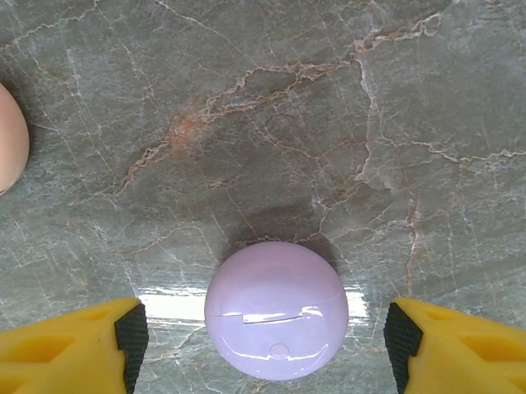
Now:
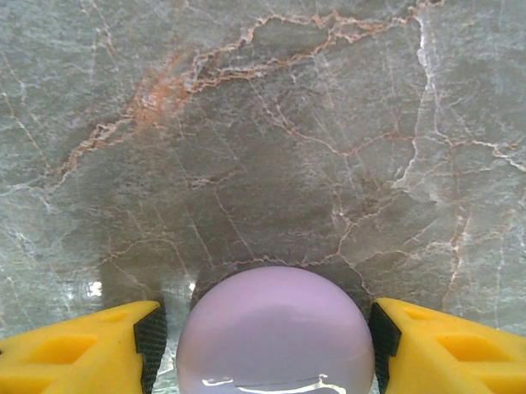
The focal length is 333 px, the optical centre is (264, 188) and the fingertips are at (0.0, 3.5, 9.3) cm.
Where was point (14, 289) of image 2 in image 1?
[93, 266]
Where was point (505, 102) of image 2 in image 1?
[432, 112]
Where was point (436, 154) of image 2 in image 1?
[385, 153]
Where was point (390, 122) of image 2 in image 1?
[347, 133]
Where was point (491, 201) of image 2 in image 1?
[434, 186]
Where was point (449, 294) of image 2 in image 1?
[411, 261]
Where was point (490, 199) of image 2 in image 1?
[433, 184]
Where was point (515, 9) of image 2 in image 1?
[428, 47]
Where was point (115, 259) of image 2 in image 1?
[161, 242]
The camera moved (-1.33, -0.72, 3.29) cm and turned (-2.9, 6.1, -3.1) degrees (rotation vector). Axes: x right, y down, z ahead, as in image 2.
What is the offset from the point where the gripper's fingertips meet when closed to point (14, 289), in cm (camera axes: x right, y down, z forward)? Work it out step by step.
In image 1: (93, 266)
Lens distortion: small
Corrected for the turn = (93, 266) rotated by (2.9, -6.1, 3.1) degrees = (44, 242)
Shift in y = 242 - 289 = -47 px
Pixels from centre = 242 - 188 = 54 px
Depth = (focal length × move down - pixels from centre × move ahead) / shift = (333 × (-0.72) - 54 × 3.29) / (-47) = (-239.76 - 177.66) / (-47) = -417.42 / (-47) = 8.9 cm
Right of the camera = (x - centre x) × depth / focal length = (14 - 264) × 8.9 / 333 = -6.7 cm
Down from the camera = (y - centre y) × depth / focal length = (289 - 188) × 8.9 / 333 = 2.7 cm
From the fingertips = (right, down, depth) - fingertips = (-6.7, 2.7, 8.9) - (0.0, 3.5, 9.3) = (-6.7, -0.8, -0.4) cm
If I closed now, would that point be between the fingertips? no
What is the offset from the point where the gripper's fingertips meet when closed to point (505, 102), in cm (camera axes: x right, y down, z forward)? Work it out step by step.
In image 1: (432, 112)
Lens distortion: small
Corrected for the turn = (432, 112) rotated by (2.9, -6.1, 3.1) degrees = (395, 106)
Shift in x = 395 - 505 = -110 px
Pixels from centre = 395 - 264 = 131 px
Depth = (focal length × move right - pixels from centre × move ahead) / shift = (333 × (-1.33) - 131 × 3.29) / (-110) = (-442.89 - 430.99) / (-110) = -873.88 / (-110) = 7.9 cm
Right of the camera = (x - centre x) × depth / focal length = (505 - 264) × 7.9 / 333 = 5.7 cm
Down from the camera = (y - centre y) × depth / focal length = (102 - 188) × 7.9 / 333 = -2.0 cm
From the fingertips = (right, down, depth) - fingertips = (5.7, -2.0, 7.9) - (0.0, 3.5, 9.3) = (5.7, -5.5, -1.4) cm
If I closed now, would that point be between the fingertips? no
